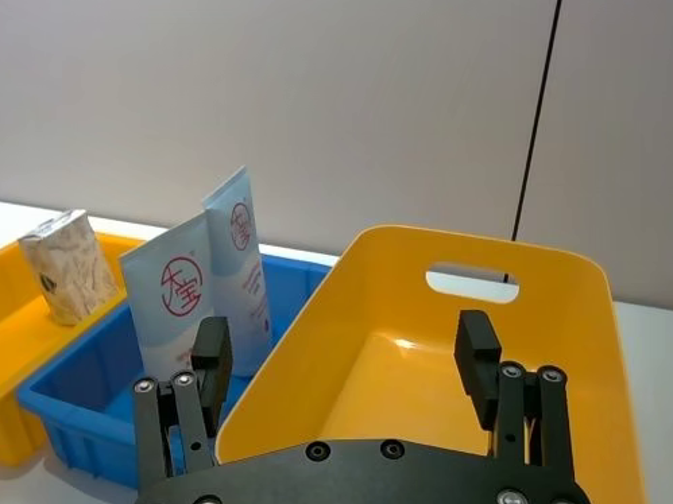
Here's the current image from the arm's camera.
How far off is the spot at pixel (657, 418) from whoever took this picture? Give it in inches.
17.8 inches

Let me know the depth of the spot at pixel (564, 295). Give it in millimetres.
451 millimetres

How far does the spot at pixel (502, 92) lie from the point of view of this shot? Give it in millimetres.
558 millimetres

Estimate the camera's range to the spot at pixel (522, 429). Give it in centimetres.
13.7 centimetres

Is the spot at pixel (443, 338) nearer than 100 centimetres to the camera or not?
Yes

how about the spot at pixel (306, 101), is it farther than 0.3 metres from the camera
Yes

